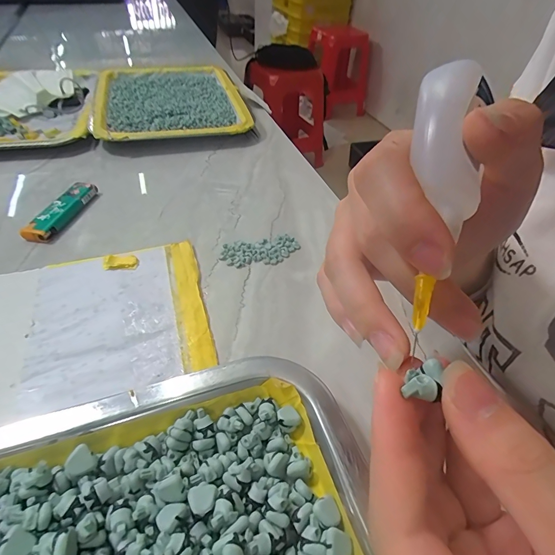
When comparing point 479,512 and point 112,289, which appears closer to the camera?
point 479,512

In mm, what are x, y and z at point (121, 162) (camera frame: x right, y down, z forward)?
(-175, -129, 402)

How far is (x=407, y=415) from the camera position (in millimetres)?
101

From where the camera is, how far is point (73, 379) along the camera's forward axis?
0.668 feet

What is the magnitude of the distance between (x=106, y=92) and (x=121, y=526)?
21.54 inches

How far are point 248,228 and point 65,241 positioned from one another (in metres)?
0.15

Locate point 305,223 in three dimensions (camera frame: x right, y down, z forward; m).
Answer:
(0.026, -0.050, 0.329)

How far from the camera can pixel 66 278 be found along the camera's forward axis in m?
0.26

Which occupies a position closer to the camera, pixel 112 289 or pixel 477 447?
pixel 477 447

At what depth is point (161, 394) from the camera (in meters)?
0.18

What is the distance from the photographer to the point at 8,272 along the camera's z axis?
0.27 metres

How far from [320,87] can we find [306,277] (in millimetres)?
2095

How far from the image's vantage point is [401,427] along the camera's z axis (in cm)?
9.9

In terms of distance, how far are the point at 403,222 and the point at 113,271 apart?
0.22 meters

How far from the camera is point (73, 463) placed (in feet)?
0.53

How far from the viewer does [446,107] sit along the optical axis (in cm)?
12.2

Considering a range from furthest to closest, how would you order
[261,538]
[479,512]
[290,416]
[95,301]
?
[95,301]
[290,416]
[261,538]
[479,512]

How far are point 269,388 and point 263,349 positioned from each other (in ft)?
0.12

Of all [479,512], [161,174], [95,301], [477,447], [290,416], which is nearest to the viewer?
[477,447]

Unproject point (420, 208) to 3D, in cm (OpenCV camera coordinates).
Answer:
(4.3, -2.1, 10.8)

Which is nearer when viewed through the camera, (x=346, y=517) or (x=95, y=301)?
(x=346, y=517)

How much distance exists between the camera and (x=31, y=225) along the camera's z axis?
298 millimetres

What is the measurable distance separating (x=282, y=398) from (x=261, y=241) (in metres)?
0.15
